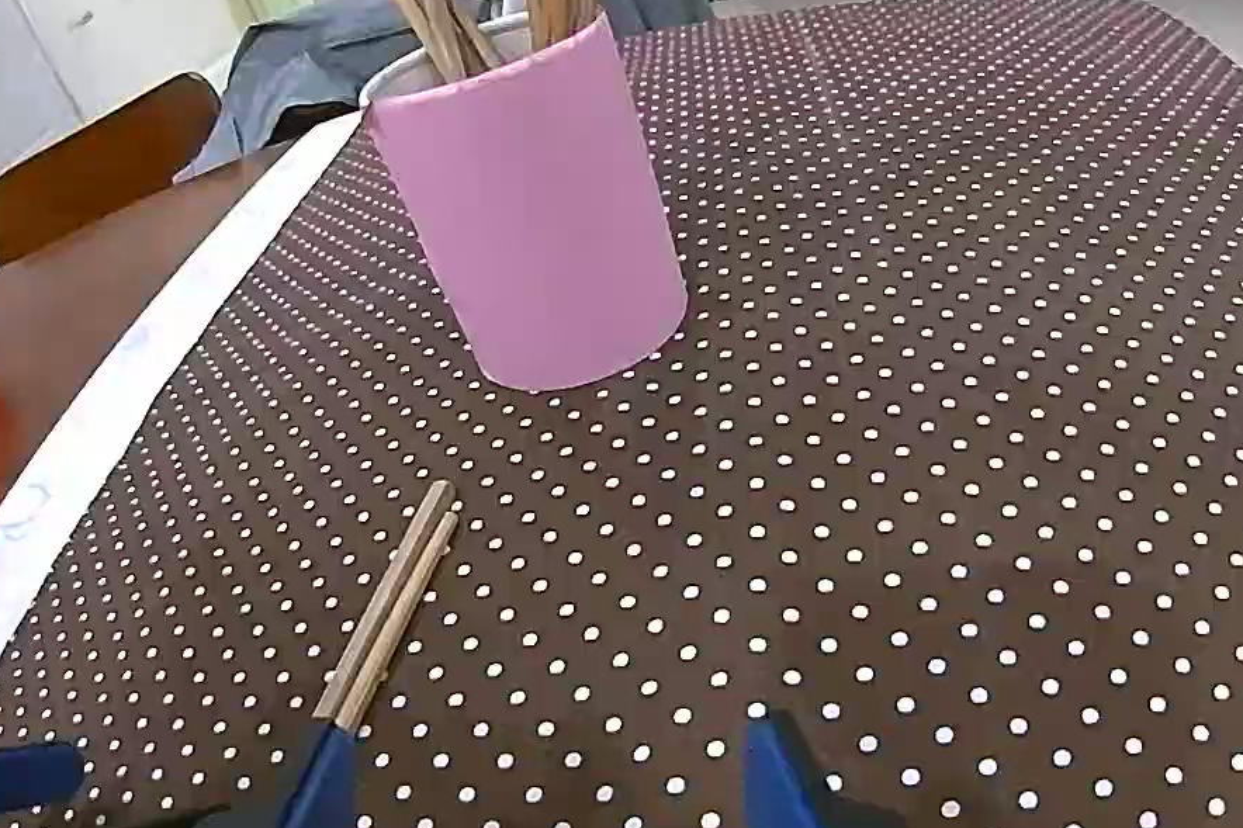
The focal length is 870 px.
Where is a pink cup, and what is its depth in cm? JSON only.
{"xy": [526, 180], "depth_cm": 23.2}
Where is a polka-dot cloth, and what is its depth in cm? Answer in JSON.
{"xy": [1073, 447], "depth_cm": 20.1}
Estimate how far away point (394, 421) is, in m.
0.30
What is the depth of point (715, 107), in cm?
41.8
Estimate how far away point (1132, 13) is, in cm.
39.2
